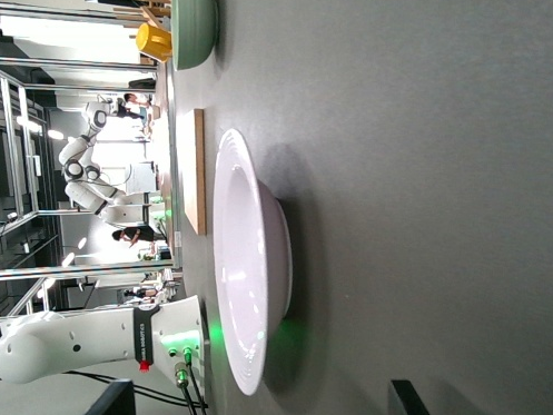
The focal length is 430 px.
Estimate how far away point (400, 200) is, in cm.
18.1
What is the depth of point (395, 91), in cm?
17.9
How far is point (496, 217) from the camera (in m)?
0.130
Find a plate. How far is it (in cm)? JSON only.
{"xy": [252, 272], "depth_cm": 38.8}
